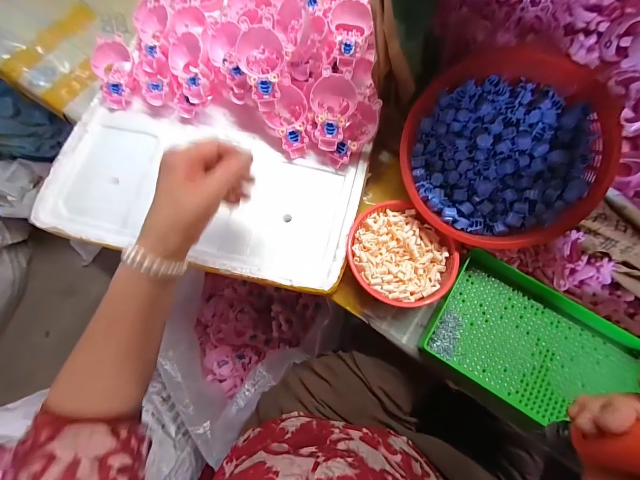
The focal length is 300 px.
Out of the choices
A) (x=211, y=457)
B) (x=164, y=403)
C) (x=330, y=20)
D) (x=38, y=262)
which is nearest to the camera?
(x=330, y=20)

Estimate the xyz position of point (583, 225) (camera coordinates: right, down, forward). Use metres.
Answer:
(0.331, -0.018, 0.366)

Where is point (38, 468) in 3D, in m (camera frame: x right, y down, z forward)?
(-0.207, 0.168, 0.225)

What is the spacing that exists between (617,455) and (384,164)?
38.2 cm

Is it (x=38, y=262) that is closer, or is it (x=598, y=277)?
(x=598, y=277)

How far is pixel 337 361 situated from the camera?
0.45 metres

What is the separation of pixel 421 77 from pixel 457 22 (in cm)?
11.3

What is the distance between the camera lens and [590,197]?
1.059 feet

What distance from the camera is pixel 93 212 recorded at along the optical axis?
41.8 centimetres

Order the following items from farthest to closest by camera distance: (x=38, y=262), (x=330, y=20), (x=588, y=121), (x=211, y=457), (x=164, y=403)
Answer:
(x=38, y=262)
(x=164, y=403)
(x=211, y=457)
(x=330, y=20)
(x=588, y=121)

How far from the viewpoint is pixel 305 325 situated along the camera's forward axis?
0.72 metres

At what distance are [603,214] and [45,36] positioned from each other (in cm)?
97.4

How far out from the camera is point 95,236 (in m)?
0.40

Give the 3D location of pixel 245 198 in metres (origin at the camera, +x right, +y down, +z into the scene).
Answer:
(-0.084, -0.047, 0.342)

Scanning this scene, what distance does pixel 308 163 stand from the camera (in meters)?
0.43

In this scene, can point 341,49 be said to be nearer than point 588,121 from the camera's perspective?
No

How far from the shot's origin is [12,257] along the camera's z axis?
40.10 inches

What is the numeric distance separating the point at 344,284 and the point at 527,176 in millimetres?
262

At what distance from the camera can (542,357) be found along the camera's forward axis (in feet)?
1.17

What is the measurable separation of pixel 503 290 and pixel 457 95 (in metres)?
0.26

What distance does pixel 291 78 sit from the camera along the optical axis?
1.372ft

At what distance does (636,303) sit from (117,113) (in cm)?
76.2
